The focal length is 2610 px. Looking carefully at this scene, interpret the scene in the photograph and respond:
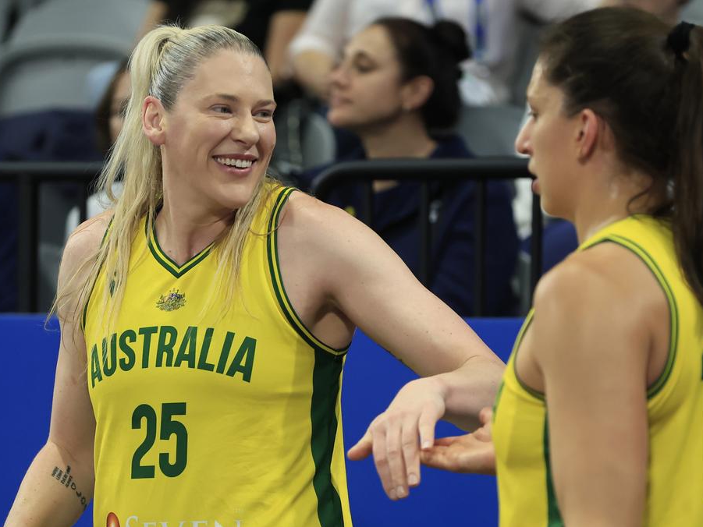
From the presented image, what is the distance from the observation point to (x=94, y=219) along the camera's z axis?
15.8ft

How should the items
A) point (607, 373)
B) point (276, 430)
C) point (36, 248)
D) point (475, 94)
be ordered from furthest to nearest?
point (475, 94) > point (36, 248) > point (276, 430) > point (607, 373)

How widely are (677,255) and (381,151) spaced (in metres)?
5.52

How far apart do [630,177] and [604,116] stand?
0.32ft

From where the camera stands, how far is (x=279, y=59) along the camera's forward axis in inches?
453

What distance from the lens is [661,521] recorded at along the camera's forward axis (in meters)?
3.12

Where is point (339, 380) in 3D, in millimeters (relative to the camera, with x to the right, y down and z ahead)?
(-20, 199, 4437)

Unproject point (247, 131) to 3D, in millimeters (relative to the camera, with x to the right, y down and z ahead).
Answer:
(-172, -219, 4316)

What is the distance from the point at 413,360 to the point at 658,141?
108 cm

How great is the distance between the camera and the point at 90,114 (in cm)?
1033

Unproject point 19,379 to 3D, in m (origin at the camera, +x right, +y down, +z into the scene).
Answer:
(-0.86, 0.30, 6.79)

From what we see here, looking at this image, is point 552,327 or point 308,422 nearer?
point 552,327

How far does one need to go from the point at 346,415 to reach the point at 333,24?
181 inches

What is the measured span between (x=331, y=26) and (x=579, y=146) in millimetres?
7722

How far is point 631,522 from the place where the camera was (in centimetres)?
299

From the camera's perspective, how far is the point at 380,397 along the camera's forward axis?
21.2 ft

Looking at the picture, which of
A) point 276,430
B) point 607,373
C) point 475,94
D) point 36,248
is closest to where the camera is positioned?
point 607,373

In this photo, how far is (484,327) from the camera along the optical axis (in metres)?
6.47

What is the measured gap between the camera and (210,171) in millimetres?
4382

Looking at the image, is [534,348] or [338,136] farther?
[338,136]

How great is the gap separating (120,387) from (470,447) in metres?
1.07

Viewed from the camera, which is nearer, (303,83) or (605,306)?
(605,306)

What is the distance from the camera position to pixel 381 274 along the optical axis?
4.19 meters
